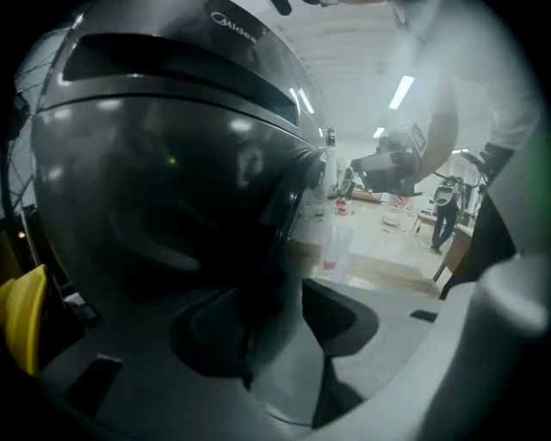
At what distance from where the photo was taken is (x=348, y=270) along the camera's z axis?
107.0cm

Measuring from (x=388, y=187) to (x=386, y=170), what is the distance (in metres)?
0.058

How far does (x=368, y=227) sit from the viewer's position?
2.410 meters

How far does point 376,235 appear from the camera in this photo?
2078 mm

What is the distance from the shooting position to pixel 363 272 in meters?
1.054

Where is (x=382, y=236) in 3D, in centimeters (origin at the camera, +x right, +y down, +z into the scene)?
(209.6, 38.0, 203.7)

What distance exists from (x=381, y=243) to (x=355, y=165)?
2367 millimetres

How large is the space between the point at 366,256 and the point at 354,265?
0.523 m

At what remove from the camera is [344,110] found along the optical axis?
2902 mm

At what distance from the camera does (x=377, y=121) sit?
113.67 inches

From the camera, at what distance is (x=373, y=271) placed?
3.522ft

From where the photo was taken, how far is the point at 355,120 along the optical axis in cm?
327.0

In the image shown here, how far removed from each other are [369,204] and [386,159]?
5651mm

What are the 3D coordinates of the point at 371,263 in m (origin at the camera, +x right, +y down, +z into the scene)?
(1.144, 0.543, 1.251)

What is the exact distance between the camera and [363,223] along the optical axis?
2.632m

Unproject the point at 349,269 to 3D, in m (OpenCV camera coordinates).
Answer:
(0.737, 0.505, 1.089)
